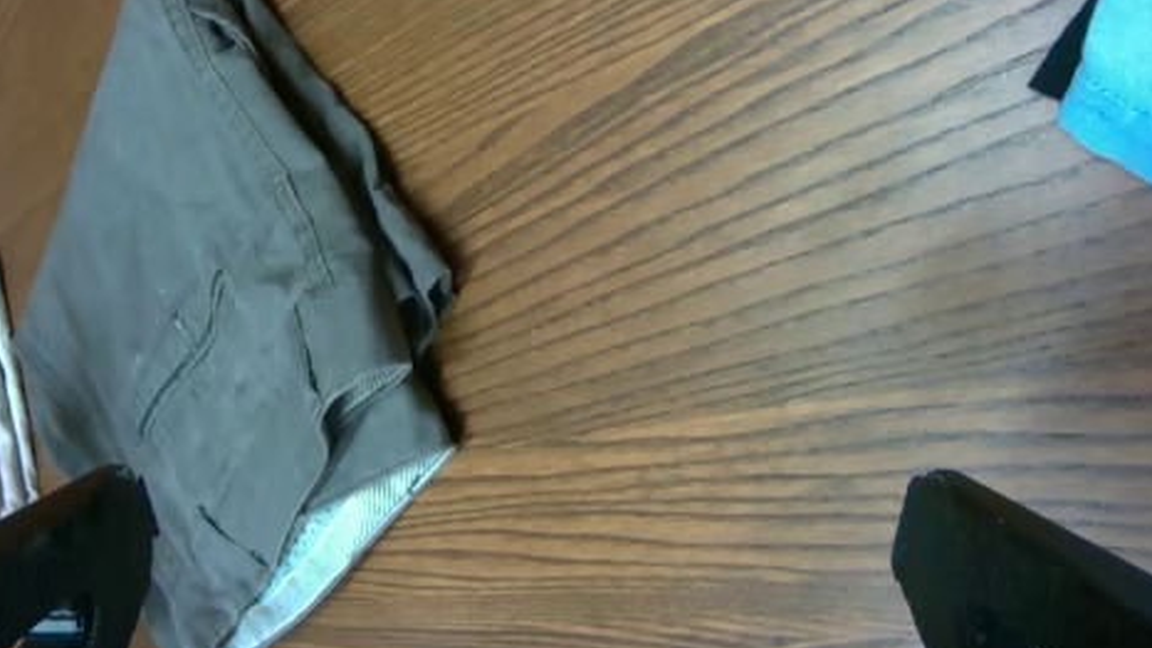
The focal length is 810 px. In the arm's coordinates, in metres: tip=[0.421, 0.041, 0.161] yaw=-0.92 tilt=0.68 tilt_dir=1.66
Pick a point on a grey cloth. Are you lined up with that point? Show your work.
Grey cloth: pixel (243, 295)
Going straight down, the gripper lands at: (856, 296)
Offset right in the picture ~ -0.270 m
Offset up in the picture ~ -0.027 m
Picture right, in the arm's axes = (cos(yaw), sin(yaw)) = (cos(-0.92), sin(-0.92)) = (0.606, -0.796)
Picture up, in the arm's axes = (-sin(yaw), cos(yaw)) = (0.796, 0.606)
Move = offset right * picture right + offset up * picture up = -0.270 * (0.606, -0.796) + (-0.027) * (0.796, 0.606) = (-0.185, 0.199) m
New position = tip + move = (0.421, 0.041) + (-0.185, 0.199) = (0.236, 0.240) m
Distance to move = sqrt((-0.185)**2 + 0.199**2) = 0.272 m
Lined up (within 0.02 m)? 0.272 >= 0.02, so no
